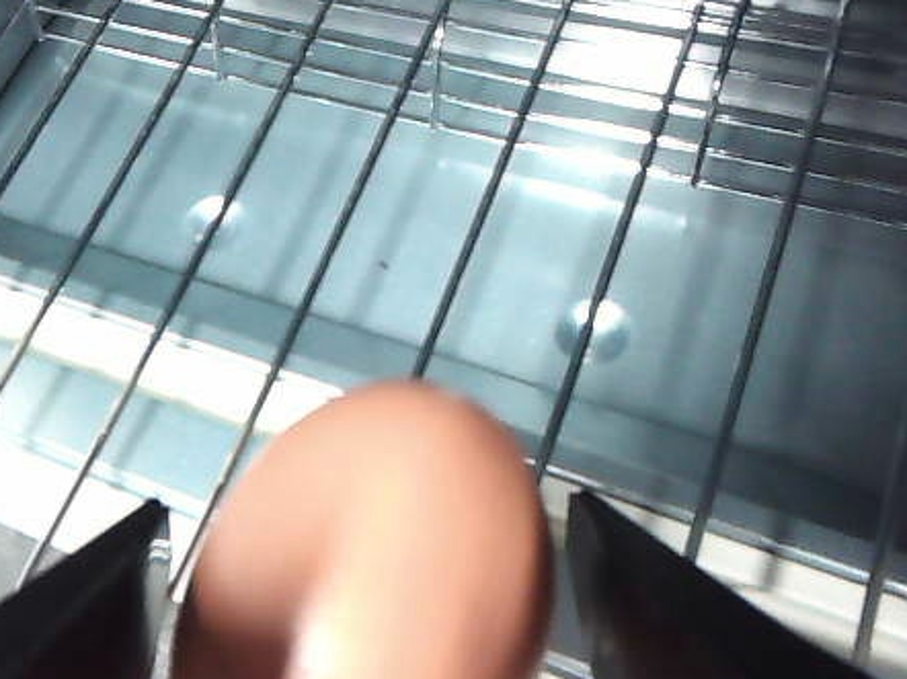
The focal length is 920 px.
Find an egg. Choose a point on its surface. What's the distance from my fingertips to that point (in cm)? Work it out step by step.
Where the fingertips would meet: at (374, 525), depth ≈ 12.3 cm
Egg: at (362, 634), depth ≈ 9.3 cm
Forward = object depth − fingertip depth = 9.3 − 12.3 = -3.0 cm
Right of the fingertips ≈ -0.1 cm
Down from the fingertips ≈ 0.4 cm
Straight-line distance = √(forward² + right² + down²) = √((-3.0)² + (-0.1)² + 0.4²) = 3.0 cm
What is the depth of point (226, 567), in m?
0.102
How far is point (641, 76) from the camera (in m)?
0.234
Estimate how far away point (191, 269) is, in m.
0.222
